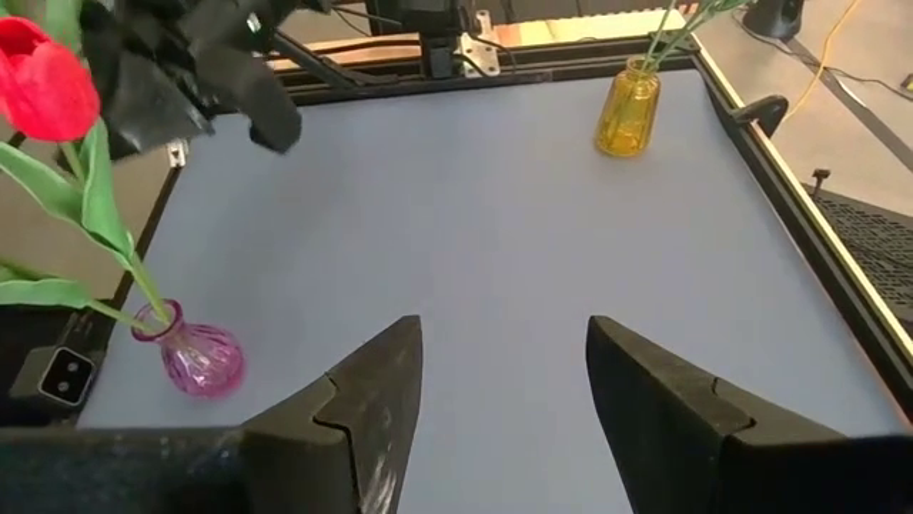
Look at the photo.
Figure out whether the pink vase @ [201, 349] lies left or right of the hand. left
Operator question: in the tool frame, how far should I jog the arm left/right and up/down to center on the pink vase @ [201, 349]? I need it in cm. left by 22.8, then down by 14.8
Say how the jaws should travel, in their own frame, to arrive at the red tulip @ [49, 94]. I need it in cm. left by 17.6, then up by 5.3, then forward by 9.8
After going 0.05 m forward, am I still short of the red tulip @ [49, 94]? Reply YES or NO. YES.
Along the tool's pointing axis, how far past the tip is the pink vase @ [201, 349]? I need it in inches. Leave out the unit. 9.3
